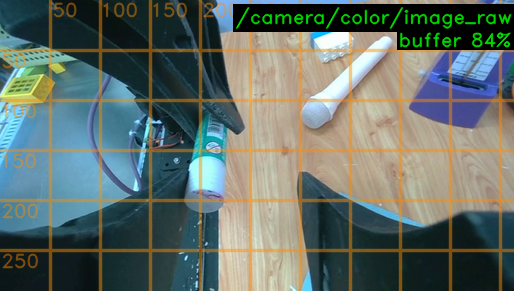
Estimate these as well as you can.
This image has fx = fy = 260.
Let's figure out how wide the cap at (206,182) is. Best guess: 1.8cm.
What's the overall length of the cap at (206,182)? My estimate is 2.9cm.
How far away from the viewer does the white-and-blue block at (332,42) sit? 49.3cm or so.
